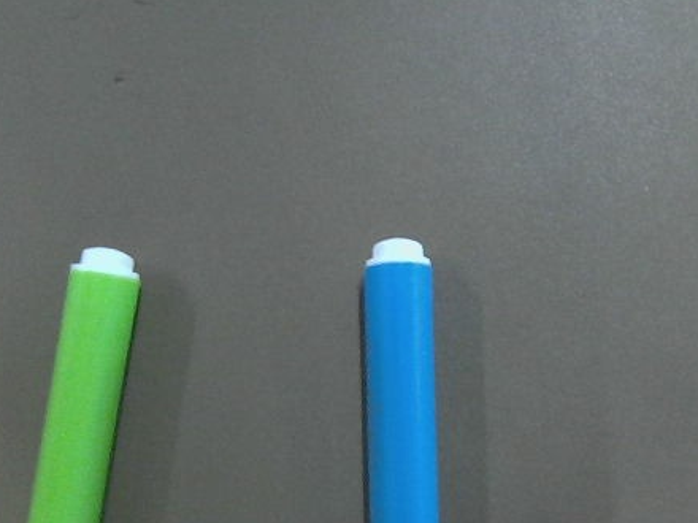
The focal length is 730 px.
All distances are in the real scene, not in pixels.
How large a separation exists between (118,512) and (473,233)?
10.9 cm

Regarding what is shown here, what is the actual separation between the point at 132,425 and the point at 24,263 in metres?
0.049

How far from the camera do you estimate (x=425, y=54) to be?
7.38 inches

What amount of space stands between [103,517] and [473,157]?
0.410 ft

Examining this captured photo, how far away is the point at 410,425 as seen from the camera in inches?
6.33

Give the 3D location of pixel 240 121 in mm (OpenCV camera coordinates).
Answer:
(-27, -35, 190)

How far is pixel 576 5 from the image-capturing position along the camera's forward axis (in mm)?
185

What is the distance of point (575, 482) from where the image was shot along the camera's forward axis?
16.7cm

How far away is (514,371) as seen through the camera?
0.173 metres

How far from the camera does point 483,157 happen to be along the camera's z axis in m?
0.182

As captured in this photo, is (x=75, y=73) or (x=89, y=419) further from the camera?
(x=75, y=73)

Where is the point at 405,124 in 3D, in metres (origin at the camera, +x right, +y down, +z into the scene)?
(0.014, -0.034, 0.185)

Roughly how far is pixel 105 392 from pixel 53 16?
10.0 cm

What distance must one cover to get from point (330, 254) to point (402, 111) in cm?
4.0

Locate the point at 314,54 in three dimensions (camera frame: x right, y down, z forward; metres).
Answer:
(-0.008, -0.053, 0.191)

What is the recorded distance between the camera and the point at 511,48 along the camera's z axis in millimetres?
185

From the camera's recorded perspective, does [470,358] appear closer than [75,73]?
Yes

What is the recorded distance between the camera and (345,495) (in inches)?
6.79

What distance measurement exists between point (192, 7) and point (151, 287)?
0.074 m

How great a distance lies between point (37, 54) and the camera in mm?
199
